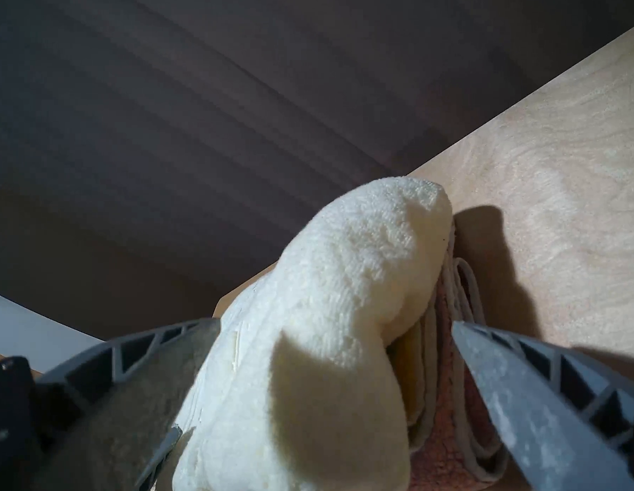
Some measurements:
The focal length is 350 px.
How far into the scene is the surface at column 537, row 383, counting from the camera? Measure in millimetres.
around 67 millimetres
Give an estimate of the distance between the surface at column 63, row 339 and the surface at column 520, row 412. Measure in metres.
around 1.64 metres
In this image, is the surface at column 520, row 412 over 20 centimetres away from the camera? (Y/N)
N
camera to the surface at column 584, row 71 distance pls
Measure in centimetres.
around 19 centimetres
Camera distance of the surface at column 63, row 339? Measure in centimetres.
around 128 centimetres
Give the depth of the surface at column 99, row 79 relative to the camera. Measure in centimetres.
around 99 centimetres
